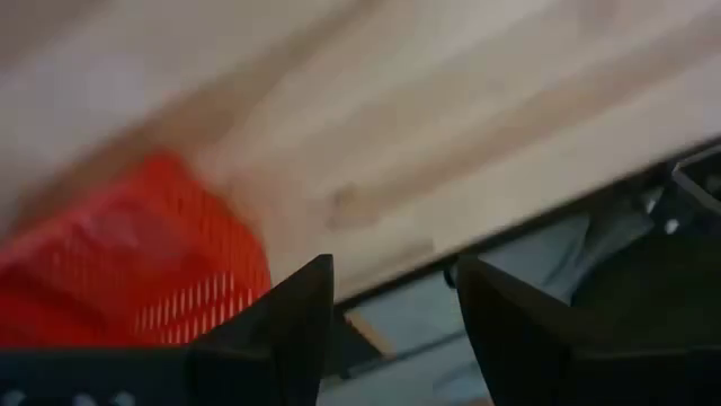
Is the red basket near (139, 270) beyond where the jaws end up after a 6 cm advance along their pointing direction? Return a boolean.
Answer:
true
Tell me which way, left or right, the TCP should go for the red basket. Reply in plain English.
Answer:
From what I can see, left.
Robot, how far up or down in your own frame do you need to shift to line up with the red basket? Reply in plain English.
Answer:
Go 7.0 cm down.
